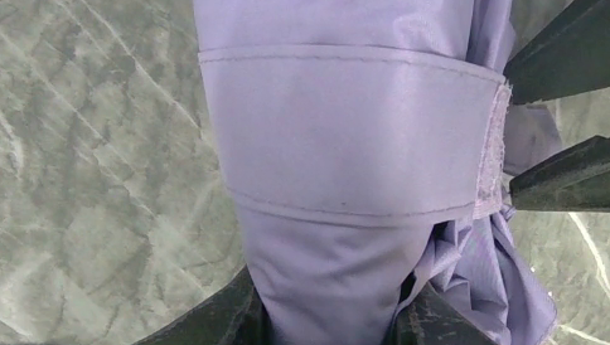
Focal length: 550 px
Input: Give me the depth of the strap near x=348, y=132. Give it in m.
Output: The depth is 0.091 m.
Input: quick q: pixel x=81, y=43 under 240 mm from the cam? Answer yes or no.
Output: yes
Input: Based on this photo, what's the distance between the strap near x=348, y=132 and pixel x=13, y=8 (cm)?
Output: Best guess: 8.9 cm.
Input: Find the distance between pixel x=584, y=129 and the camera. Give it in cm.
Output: About 17.2 cm from the camera.
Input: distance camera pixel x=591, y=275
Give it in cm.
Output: It's 18.8 cm away.
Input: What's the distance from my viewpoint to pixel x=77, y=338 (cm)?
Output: About 15.3 cm.
